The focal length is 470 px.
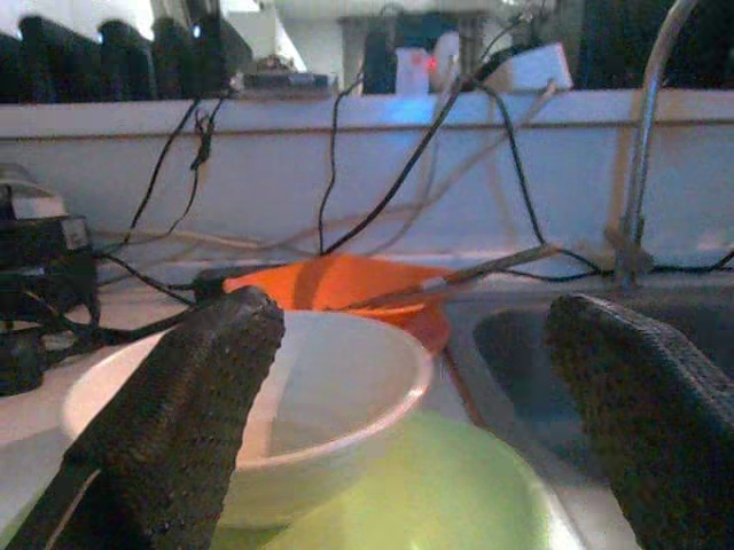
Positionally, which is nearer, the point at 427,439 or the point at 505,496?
the point at 505,496

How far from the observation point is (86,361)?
1.409 ft

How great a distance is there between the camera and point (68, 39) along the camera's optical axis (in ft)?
2.03

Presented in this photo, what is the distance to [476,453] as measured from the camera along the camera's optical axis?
25.9 cm

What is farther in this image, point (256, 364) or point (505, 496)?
point (505, 496)

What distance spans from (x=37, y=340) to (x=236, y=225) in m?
0.26

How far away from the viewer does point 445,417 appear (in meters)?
0.33

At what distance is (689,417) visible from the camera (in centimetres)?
6.3

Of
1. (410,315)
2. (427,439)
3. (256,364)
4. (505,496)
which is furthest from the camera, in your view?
(410,315)

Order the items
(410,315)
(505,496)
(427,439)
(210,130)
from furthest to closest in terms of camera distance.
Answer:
(210,130) → (410,315) → (427,439) → (505,496)

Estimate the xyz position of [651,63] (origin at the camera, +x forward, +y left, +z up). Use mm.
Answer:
(514, -314, 239)

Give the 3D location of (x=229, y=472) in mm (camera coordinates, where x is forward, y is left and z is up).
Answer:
(79, 24, -33)

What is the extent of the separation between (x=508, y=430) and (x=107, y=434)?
0.29m

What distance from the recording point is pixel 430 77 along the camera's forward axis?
595 millimetres

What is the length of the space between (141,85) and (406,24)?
364 mm

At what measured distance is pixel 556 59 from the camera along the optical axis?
0.53 meters

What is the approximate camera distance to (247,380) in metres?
0.09

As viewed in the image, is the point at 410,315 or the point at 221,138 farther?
the point at 221,138

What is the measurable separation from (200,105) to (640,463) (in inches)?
23.18

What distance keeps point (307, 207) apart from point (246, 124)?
0.406 ft

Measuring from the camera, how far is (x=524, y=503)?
0.717 ft

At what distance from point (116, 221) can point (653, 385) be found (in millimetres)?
661

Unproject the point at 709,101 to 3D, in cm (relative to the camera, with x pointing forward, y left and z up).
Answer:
(55.9, -41.1, 21.4)
